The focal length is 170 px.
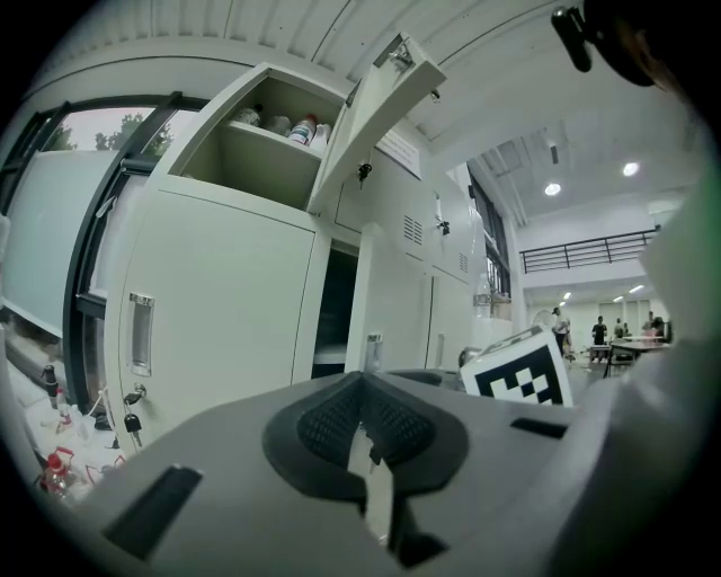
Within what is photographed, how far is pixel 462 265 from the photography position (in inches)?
21.92

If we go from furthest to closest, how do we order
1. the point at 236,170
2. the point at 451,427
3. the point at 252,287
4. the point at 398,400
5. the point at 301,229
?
the point at 236,170, the point at 301,229, the point at 252,287, the point at 398,400, the point at 451,427

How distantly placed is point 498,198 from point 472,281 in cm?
528.4

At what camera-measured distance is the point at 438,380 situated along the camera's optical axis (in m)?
0.163

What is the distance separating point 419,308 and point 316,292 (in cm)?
25.4

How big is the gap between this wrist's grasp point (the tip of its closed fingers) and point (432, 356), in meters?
0.379

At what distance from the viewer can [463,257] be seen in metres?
0.570

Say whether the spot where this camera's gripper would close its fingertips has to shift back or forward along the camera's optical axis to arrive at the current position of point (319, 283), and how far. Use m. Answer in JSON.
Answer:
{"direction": "forward", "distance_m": 0.158}

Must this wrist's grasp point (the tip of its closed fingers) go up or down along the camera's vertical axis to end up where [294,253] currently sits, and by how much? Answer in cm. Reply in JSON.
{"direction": "up", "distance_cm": 10.8}

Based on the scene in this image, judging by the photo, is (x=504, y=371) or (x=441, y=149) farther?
(x=441, y=149)

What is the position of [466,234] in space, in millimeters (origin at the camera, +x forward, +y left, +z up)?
(614, -438, 220)

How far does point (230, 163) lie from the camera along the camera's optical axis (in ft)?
1.114

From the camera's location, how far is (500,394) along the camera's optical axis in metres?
0.077

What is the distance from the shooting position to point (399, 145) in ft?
1.399

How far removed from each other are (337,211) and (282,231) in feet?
0.360

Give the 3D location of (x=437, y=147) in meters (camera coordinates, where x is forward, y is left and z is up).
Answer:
(1.197, -0.701, 1.277)

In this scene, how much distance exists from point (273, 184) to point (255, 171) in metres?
0.068

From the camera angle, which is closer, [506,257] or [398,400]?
[398,400]

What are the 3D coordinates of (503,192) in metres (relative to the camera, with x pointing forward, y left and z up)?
(3.669, -4.127, 2.786)

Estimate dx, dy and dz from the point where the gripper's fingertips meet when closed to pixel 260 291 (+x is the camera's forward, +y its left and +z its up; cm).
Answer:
(10.9, 14.6, 5.0)

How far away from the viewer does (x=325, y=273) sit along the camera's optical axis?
274mm

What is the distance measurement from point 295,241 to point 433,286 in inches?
13.99

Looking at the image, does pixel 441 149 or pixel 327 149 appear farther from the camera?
pixel 441 149

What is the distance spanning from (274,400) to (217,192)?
28.3cm

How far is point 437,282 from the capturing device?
45.2 centimetres

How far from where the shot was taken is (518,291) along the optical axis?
380.1 centimetres

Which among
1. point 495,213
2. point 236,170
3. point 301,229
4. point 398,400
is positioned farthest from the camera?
point 495,213
